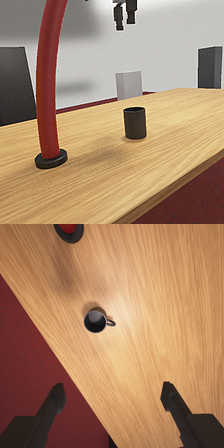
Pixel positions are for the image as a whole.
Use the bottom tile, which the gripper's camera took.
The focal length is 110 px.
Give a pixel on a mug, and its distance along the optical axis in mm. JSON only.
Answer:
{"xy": [96, 320], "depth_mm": 471}

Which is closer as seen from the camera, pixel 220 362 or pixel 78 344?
pixel 78 344

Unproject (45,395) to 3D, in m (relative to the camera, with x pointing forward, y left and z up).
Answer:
(1.518, 0.897, -0.800)

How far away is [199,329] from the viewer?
513mm

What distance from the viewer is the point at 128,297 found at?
17.57 inches

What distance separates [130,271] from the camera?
1.357 ft

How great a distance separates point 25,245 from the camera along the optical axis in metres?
0.371

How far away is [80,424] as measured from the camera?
1.776m

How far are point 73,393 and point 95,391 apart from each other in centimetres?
111.2

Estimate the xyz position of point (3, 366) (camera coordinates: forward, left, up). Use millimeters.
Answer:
(1323, 1275, -359)

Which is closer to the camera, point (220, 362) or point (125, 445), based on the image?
point (220, 362)

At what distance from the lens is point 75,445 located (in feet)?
6.468

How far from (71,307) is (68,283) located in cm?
8.7

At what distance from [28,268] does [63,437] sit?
2.492 m

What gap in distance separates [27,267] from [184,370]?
2.699ft

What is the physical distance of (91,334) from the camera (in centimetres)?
49.6

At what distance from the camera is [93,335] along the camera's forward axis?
0.498 m
